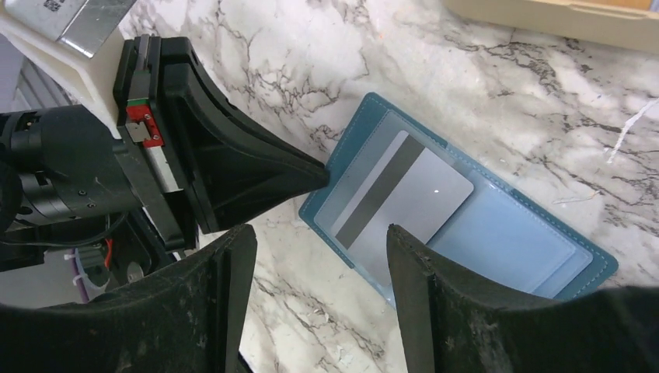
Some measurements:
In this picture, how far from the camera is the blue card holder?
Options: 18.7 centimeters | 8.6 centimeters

18.7 centimeters

